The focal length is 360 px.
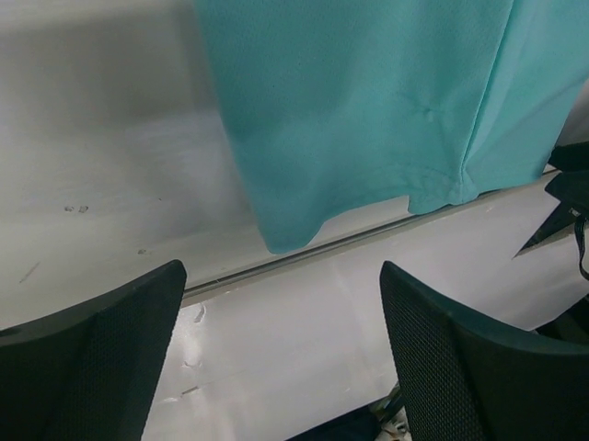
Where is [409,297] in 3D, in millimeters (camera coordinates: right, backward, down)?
(35, -109, 22)

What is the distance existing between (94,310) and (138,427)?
0.141 feet

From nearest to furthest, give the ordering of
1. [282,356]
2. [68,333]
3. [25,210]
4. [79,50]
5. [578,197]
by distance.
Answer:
1. [68,333]
2. [79,50]
3. [25,210]
4. [578,197]
5. [282,356]

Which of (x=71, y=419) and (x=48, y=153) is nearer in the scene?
(x=71, y=419)

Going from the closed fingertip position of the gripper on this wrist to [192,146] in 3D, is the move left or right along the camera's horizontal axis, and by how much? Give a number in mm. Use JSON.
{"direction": "left", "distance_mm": 36}

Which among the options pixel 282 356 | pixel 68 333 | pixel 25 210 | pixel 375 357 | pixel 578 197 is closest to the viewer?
pixel 68 333

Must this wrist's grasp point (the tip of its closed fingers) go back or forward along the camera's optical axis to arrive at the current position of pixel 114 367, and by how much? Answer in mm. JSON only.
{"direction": "back", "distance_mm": 57}

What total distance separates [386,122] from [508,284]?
390mm

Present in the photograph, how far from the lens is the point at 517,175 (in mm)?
229

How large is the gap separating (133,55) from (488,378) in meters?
0.13

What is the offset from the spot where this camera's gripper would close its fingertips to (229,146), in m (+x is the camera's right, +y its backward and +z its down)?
(-0.021, -0.004, -0.049)

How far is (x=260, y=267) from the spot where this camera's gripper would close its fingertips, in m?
0.08

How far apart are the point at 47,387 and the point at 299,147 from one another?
12.4cm

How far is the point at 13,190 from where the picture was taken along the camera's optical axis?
0.13 metres

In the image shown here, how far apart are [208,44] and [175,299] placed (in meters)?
0.09

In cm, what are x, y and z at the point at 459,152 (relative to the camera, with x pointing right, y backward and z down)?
(7.5, -16.3, -3.3)

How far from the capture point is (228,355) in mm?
297

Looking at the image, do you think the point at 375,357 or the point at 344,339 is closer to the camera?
the point at 344,339

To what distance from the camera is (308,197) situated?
7.21 inches

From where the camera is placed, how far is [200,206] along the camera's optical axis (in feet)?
0.57

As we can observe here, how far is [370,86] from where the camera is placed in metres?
0.15

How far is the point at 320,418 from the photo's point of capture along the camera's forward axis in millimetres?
669

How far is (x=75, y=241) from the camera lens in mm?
161

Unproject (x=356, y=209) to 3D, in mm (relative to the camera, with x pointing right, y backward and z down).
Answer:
(38, -221, -9)

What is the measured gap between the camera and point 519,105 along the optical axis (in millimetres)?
192

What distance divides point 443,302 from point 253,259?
139 mm

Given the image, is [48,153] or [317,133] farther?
[317,133]
